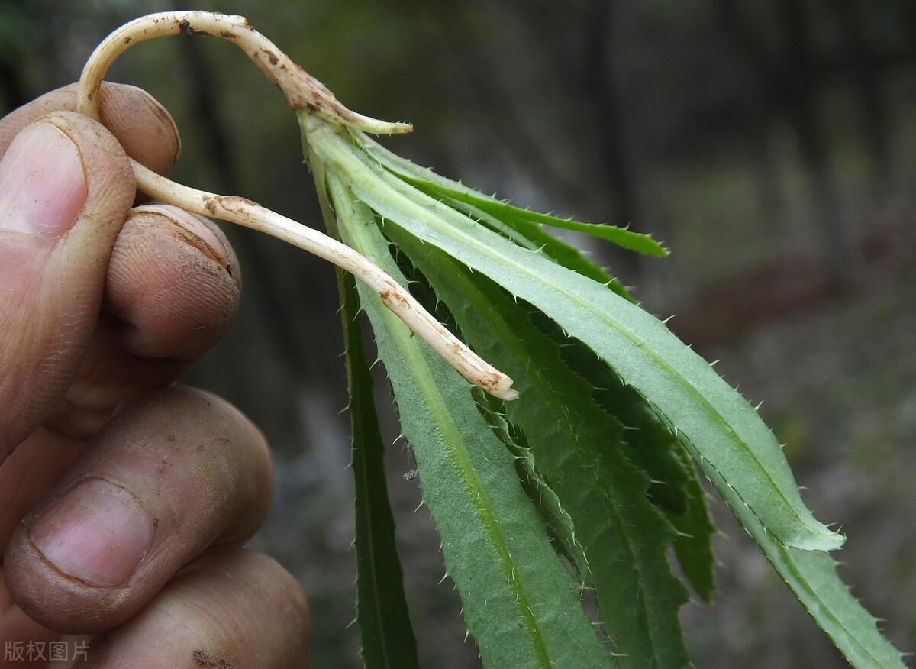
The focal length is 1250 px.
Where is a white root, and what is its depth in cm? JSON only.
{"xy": [264, 216], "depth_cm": 12.5}
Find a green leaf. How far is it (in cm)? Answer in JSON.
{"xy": [617, 343], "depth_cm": 12.0}
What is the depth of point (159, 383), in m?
0.141
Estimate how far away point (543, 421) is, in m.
0.127
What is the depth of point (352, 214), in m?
0.130
